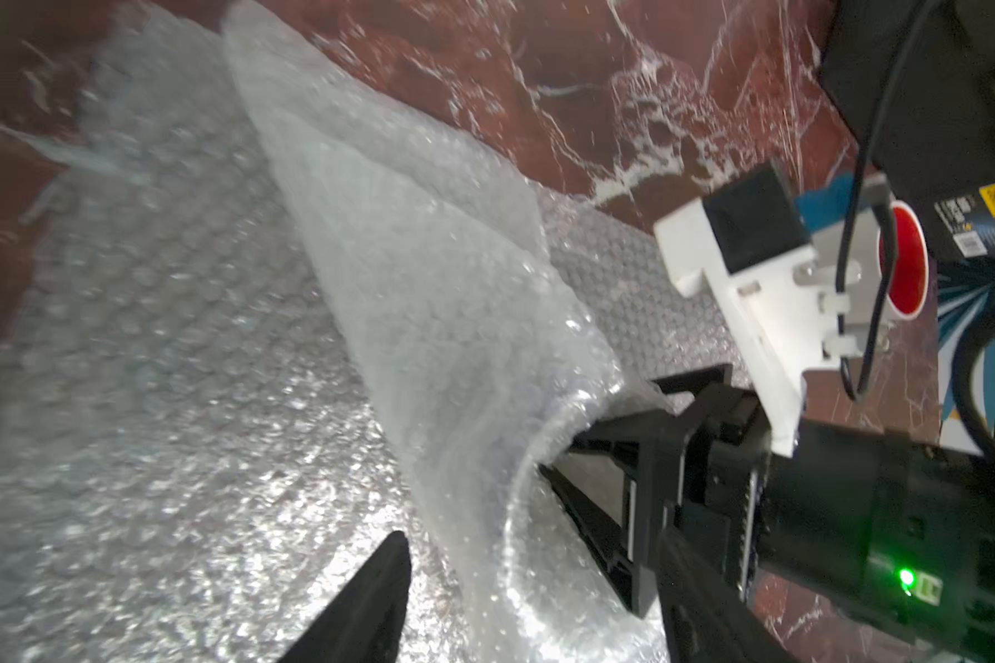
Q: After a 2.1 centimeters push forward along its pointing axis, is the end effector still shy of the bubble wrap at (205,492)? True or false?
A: true
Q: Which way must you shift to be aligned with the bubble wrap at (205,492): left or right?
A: left
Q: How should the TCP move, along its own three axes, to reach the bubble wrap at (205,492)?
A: left 13.6 centimeters, down 3.8 centimeters and forward 4.8 centimeters
